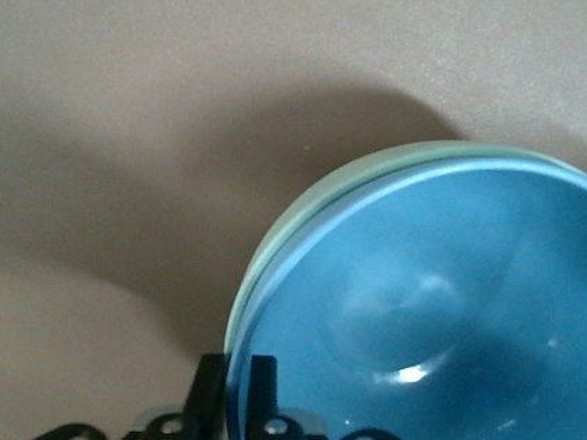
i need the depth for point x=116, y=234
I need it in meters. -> Roughly 0.196 meters.
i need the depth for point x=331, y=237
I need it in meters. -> Roughly 0.181 meters.
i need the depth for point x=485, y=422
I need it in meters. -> Roughly 0.199 meters.
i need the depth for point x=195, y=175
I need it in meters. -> Roughly 0.190 meters.
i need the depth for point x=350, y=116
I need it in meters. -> Roughly 0.188 meters.
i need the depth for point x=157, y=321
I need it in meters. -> Roughly 0.212 meters.
